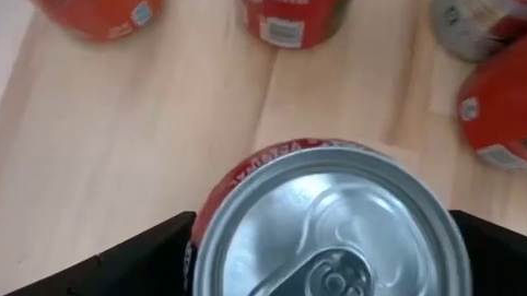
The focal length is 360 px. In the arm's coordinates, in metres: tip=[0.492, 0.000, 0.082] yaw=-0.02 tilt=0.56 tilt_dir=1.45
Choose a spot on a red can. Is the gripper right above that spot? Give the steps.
Red can: pixel (326, 253)
Going straight down, the gripper lands at: (325, 224)
Offset right in the image ≈ -0.004 m
Offset up in the image ≈ -0.008 m
Image right, in the arm's axes = (cos(yaw), sin(yaw)) = (cos(-0.02), sin(-0.02)) = (1.000, -0.020)
Image up, in the arm's axes = (-sin(yaw), cos(yaw)) = (0.020, 1.000)
Move = offset right * image right + offset up * image up = -0.004 * (1.000, -0.020) + (-0.008) * (0.020, 1.000) = (-0.004, -0.008) m
Target = tip + move = (0.492, 0.000) + (-0.004, -0.008) = (0.488, -0.008) m
Length of the move = sqrt((-0.004)^2 + (-0.008)^2) = 0.009 m
Lined up (within 0.02 m)? 0.009 < 0.02, so yes
